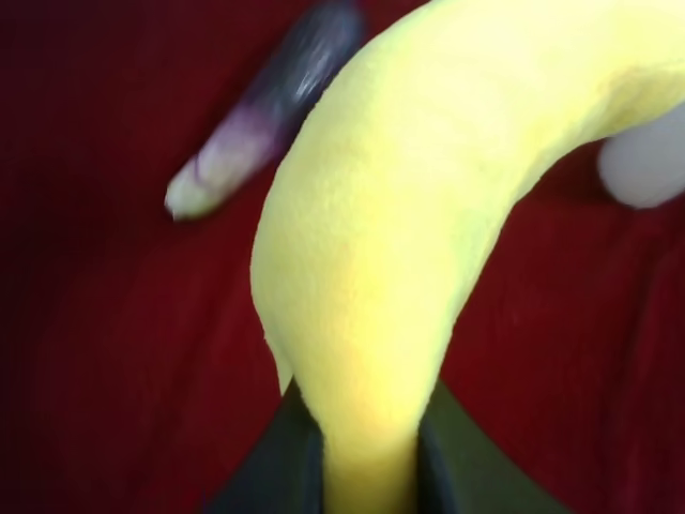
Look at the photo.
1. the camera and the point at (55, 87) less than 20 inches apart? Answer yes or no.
yes
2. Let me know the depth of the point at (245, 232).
14.0 inches
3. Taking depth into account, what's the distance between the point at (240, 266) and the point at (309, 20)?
5.8 inches
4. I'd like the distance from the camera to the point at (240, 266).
13.9 inches
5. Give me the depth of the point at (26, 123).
14.0 inches
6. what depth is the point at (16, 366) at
12.8 inches
